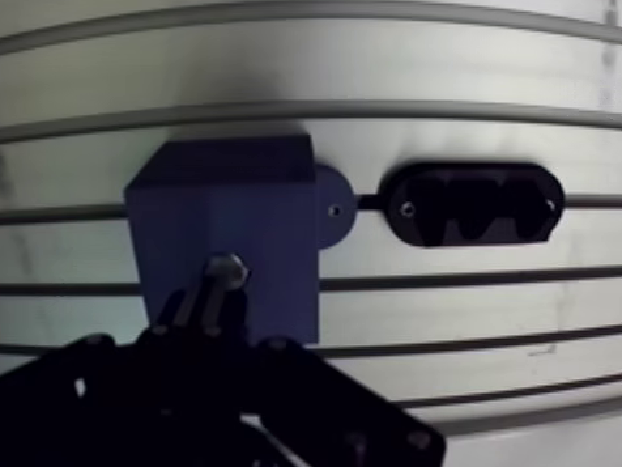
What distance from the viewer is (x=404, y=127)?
0.810ft

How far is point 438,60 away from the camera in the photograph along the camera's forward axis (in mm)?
232

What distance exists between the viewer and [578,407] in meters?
0.343

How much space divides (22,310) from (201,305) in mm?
207

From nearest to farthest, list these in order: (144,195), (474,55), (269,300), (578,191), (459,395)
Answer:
1. (144,195)
2. (269,300)
3. (474,55)
4. (578,191)
5. (459,395)

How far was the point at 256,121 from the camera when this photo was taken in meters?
0.244

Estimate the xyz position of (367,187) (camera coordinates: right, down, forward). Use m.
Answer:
(0.030, -0.024, 0.260)

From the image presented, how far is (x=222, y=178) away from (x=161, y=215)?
0.028 m

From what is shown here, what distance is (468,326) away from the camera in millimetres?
301

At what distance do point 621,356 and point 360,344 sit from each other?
211 millimetres

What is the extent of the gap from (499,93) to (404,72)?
5.2cm

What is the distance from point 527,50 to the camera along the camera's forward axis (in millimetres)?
229

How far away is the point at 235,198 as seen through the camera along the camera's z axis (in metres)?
0.186

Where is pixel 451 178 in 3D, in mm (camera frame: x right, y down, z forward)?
(72, -28, 249)

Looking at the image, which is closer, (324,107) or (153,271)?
(153,271)

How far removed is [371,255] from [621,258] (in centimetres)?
17.1

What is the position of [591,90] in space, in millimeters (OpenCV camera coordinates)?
(155, -79, 237)

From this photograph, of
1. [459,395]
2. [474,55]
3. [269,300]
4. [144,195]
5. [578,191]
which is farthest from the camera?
[459,395]

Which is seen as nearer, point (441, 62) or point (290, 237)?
point (290, 237)

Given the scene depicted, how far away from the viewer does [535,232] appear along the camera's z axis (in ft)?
0.798

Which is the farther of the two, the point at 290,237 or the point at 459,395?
the point at 459,395

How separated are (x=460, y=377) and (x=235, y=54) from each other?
247 millimetres

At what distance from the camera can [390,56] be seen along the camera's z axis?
231mm
